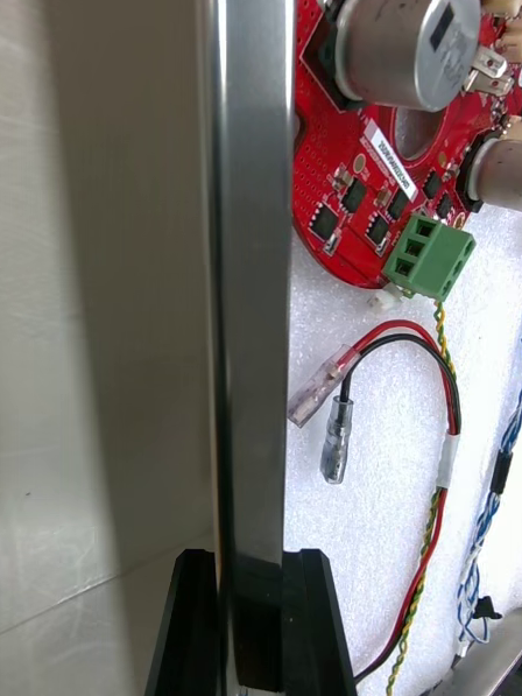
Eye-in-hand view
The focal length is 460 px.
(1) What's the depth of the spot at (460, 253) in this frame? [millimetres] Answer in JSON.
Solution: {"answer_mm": 108}
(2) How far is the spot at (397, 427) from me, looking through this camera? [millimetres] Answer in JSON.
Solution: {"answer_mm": 164}
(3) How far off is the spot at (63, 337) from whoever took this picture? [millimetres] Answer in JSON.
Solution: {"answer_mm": 84}
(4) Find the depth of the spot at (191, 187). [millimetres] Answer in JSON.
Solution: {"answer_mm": 91}
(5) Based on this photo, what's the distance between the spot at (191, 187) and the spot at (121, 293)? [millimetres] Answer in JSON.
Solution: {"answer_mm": 25}
